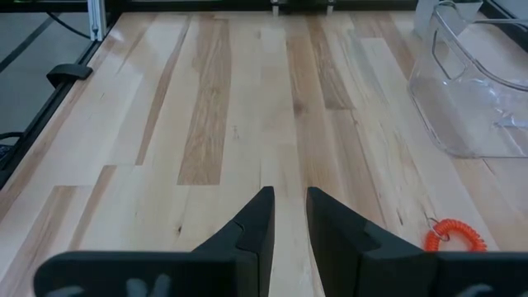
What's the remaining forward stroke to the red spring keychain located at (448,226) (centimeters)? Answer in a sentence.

The forward offset of the red spring keychain located at (448,226) from the gripper's fingertips along the gripper's pointing direction is 11.4 cm.

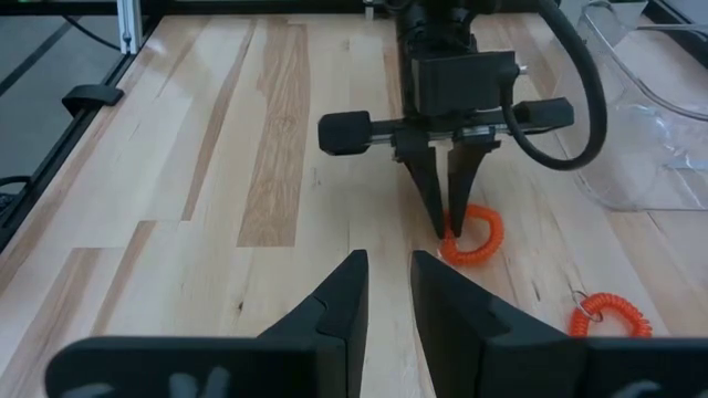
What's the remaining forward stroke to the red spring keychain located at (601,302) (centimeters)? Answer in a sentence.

The forward offset of the red spring keychain located at (601,302) from the gripper's fingertips along the gripper's pointing direction is 11.4 cm.

